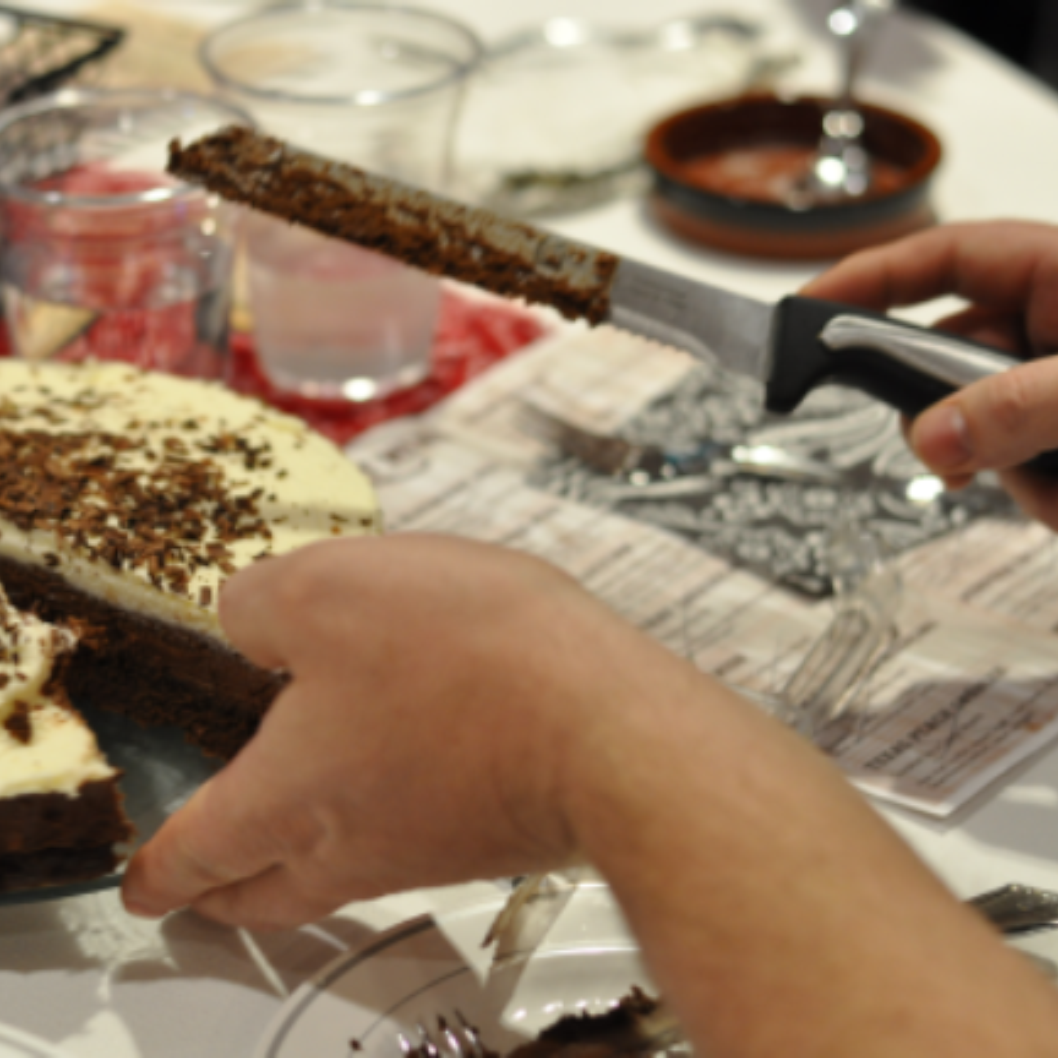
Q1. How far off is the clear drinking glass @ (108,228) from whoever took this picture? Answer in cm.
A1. 74.6 cm

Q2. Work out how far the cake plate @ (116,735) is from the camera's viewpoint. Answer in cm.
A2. 63.9 cm

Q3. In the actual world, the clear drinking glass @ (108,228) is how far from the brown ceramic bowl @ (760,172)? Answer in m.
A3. 0.340 m

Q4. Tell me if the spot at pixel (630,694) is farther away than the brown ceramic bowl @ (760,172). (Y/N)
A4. N

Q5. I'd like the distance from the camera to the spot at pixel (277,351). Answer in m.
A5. 0.824 m

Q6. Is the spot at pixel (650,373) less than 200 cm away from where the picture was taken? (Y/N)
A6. Y

